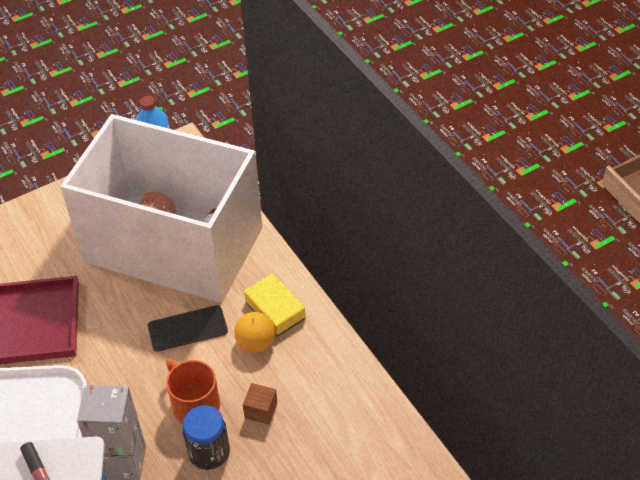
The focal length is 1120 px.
The actual distance between the sponge at (275, 303) and the cube at (260, 403) is close to 0.2 meters.
From the viewpoint of this photo, the cube at (260, 403) is 1.9 meters away.
The z-distance from the camera to the sponge at (275, 303) is 2.1 meters.
Measured from the camera, the jar at (206, 437) is 1.8 meters away.
The surface at (355, 151) has a depth from the camera of 2.1 meters.
